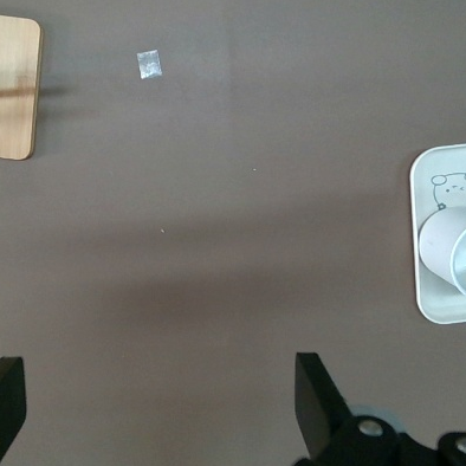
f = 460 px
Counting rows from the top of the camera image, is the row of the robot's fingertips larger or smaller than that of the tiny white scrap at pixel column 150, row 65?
The row number is larger for the robot's fingertips.
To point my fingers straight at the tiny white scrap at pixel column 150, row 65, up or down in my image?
It's up.
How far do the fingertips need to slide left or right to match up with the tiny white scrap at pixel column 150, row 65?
Close to 3.8 cm left.
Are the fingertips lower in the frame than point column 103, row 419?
No.
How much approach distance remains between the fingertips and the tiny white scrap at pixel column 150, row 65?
The tiny white scrap at pixel column 150, row 65 is 38.1 cm ahead.
